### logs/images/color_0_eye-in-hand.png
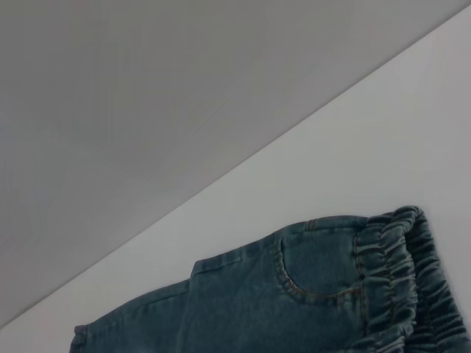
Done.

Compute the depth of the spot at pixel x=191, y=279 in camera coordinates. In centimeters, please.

approx. 47.1 cm

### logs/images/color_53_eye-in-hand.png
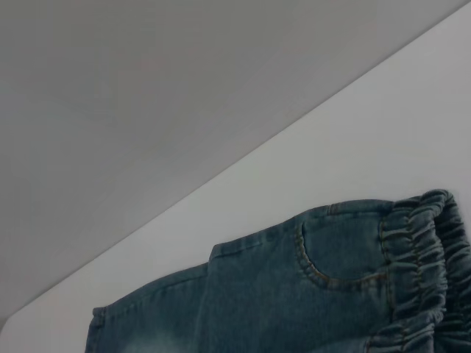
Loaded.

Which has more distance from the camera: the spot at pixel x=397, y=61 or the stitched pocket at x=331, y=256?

the spot at pixel x=397, y=61

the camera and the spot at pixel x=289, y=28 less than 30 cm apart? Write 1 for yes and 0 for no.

0

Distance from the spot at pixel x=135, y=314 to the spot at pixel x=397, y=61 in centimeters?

approx. 40.5 cm

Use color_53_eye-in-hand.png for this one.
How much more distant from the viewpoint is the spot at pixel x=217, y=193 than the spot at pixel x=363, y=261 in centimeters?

approx. 21.7 cm

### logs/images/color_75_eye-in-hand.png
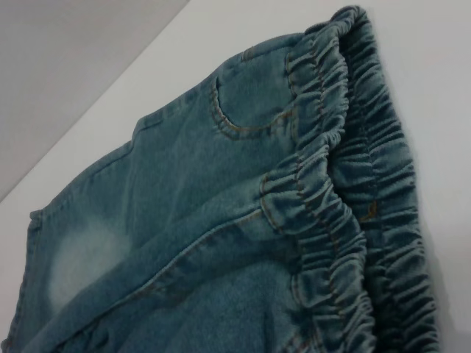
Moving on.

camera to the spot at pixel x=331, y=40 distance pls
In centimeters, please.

approx. 25.3 cm

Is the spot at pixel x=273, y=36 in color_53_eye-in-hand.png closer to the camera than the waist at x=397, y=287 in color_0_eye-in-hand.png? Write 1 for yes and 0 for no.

0

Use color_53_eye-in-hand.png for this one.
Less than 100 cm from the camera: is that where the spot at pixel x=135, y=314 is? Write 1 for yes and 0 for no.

1

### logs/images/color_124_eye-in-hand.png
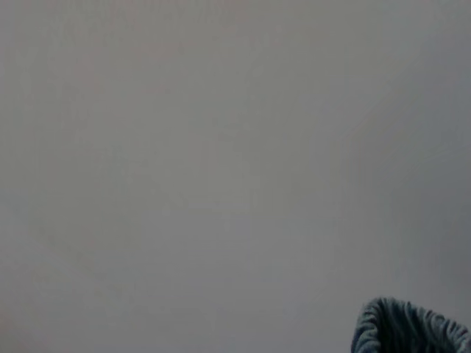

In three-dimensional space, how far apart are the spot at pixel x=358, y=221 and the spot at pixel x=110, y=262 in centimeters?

approx. 27.4 cm

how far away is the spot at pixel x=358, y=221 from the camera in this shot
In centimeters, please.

approx. 32.8 cm

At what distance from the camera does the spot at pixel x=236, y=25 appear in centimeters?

approx. 31.0 cm

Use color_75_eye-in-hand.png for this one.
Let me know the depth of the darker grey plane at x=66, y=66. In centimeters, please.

approx. 51.5 cm

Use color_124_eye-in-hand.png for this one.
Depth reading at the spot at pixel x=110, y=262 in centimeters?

approx. 47.4 cm

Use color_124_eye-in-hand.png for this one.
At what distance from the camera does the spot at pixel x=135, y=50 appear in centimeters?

approx. 35.0 cm

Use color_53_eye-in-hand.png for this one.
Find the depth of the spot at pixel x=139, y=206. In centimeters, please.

approx. 61.4 cm

